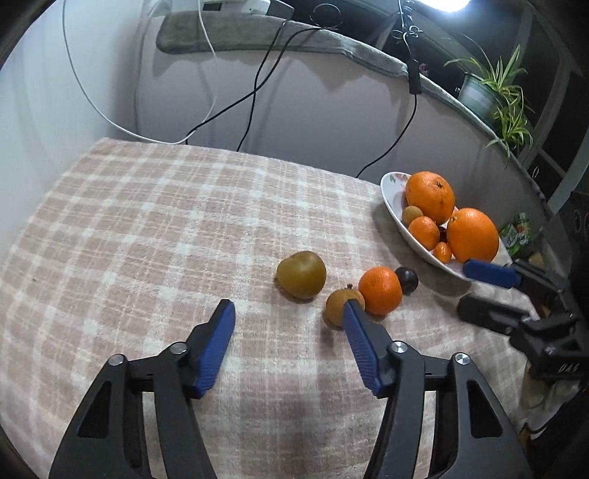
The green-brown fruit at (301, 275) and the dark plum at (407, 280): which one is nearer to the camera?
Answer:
the green-brown fruit
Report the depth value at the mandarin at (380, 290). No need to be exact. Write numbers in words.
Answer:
six inches
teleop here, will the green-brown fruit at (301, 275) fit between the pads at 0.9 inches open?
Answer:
no
